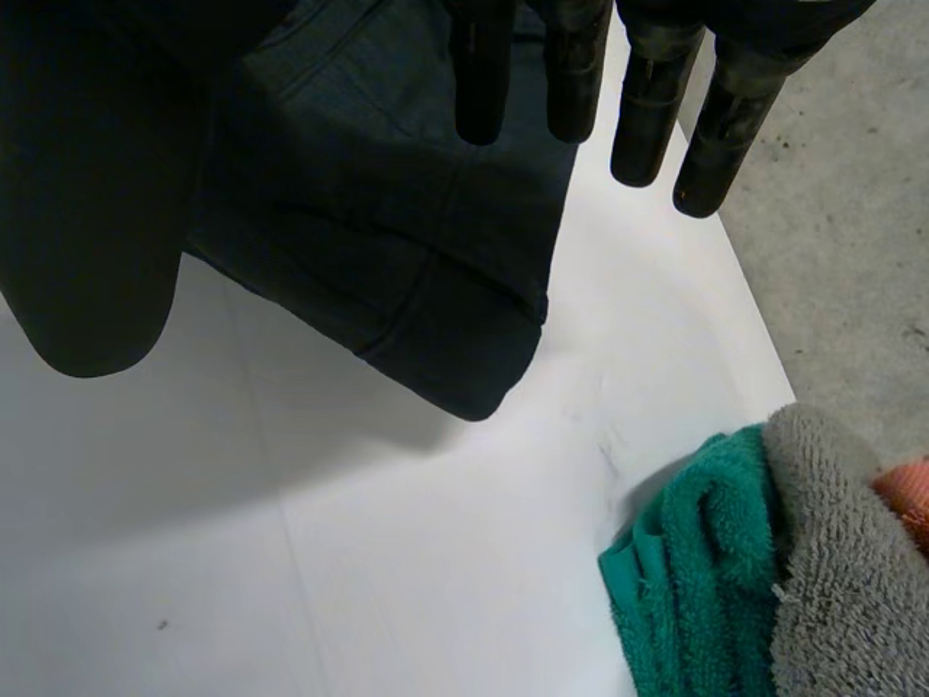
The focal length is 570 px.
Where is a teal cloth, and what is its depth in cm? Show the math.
Position in the image: (688, 577)
Edge pixels: (600, 561), (774, 561)
Size in the image = 774 - 600 = 174 px
Real size ≈ 6.0 cm
Depth = focal length · real size / size in the image = 570 · 6.0 / 174 = 19.7 cm
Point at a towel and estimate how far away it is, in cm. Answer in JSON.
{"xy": [902, 487], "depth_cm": 19.2}
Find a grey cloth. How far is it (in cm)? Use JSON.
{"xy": [852, 613], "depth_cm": 15.8}
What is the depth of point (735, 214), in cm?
57.0
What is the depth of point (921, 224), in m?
0.476
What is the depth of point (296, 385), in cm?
15.3
